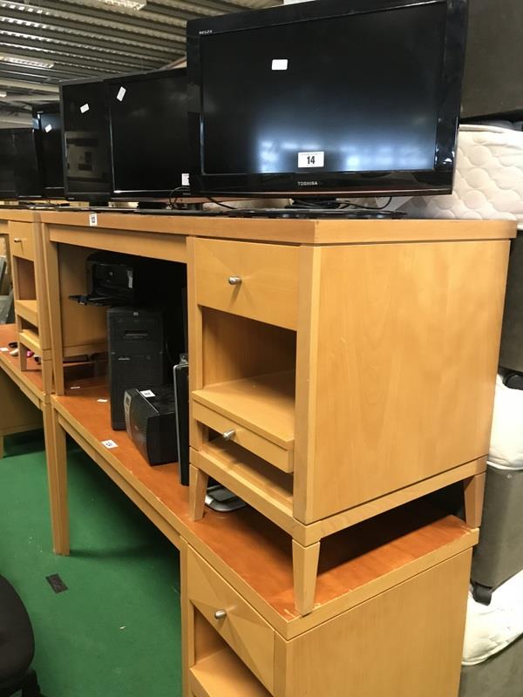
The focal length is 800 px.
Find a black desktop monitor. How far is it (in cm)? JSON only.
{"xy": [148, 133], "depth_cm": 279.7}
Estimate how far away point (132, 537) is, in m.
3.41
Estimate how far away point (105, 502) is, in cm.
373.3
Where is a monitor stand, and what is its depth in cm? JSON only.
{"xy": [319, 214], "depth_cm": 175.6}
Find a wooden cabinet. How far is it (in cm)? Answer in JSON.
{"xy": [343, 375], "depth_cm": 172.5}
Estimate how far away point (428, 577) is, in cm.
200.0
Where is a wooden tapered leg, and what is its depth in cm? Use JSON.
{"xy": [57, 479], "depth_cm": 314.2}
